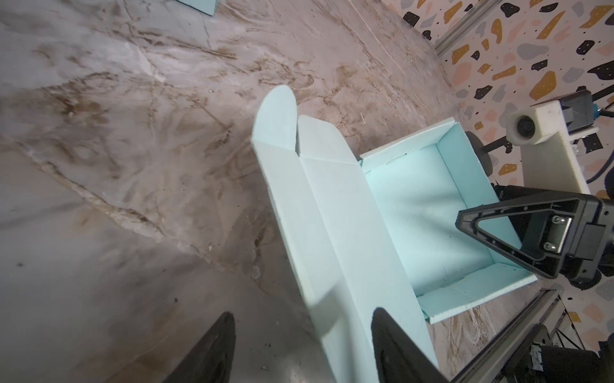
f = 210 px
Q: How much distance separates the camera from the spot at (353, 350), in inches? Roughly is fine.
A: about 4 in
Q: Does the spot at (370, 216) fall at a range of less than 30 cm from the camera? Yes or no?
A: yes
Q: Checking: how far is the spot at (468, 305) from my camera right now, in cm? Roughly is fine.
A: about 19 cm
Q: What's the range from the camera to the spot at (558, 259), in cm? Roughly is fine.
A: about 17 cm
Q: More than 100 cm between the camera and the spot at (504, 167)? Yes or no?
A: no
